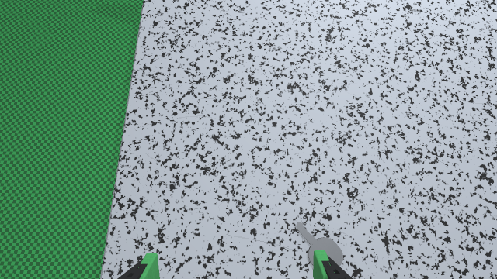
### From the fingertips, how far forward (along the gripper axis) is the key? Report lengths in inches.
3

### How far forward along the tool axis does the spot at [216, 20] sit relative to the gripper's fingertips? Report lengths in inches.
7

### what correction lines the end effector up with the spot at [350, 117]? horizontal and vertical
Report lengths in inches. Count right and down as positive.
(4, -2)

### Fingertips: closer than 6.3 inches to the spot at [430, 64]?
no

### Aligning with the spot at [216, 20]. Lateral correction? Vertical correction? Report lengths in inches. Count right and down as positive.
(-1, -6)

### Compute the distance along the gripper's forward axis from the finger tips to the spot at [350, 117]. Report lengths in inches.
5

### The key is on the left or the right of the end effector?
right

